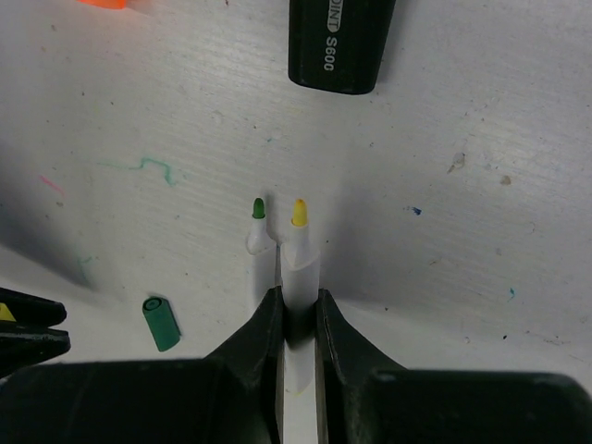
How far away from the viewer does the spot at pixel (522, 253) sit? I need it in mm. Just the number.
118
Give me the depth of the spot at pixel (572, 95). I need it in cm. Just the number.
9.1
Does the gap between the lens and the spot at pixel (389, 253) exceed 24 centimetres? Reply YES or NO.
NO.
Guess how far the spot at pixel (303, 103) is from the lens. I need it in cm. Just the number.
11.0
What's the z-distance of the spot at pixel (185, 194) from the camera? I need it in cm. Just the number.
14.3
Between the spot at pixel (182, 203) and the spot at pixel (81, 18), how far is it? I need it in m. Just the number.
0.069
